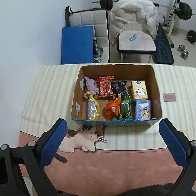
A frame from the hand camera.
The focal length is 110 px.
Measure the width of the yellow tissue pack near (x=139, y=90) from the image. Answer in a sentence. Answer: The estimated width of the yellow tissue pack near (x=139, y=90) is 69 millimetres.
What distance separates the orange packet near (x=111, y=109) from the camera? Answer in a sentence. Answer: The scene depth at the orange packet near (x=111, y=109) is 448 millimetres.
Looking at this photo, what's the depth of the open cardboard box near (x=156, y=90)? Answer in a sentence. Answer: The distance between the lens and the open cardboard box near (x=156, y=90) is 450 millimetres.
